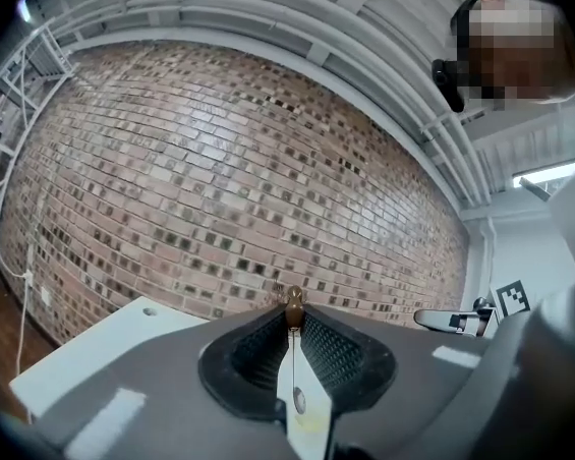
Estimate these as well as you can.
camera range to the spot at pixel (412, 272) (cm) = 102.2
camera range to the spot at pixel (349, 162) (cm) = 87.8
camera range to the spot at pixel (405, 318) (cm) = 97.6
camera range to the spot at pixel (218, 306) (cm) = 59.2
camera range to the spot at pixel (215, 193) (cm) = 62.9
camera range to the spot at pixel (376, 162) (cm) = 96.4
